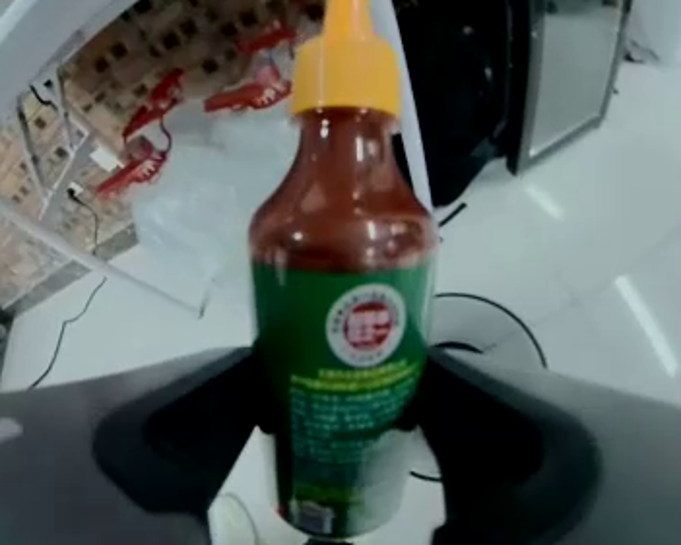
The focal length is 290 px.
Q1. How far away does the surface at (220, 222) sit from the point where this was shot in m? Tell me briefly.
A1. About 0.489 m from the camera.

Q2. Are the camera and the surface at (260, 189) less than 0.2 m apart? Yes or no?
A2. no

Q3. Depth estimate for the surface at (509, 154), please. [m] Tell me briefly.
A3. Maybe 0.638 m.

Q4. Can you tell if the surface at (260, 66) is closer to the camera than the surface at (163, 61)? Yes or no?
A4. yes

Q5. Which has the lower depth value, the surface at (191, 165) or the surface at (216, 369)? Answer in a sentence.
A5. The closer one is the surface at (216, 369).

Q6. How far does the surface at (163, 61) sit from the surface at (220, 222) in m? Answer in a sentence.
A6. It's about 0.574 m.

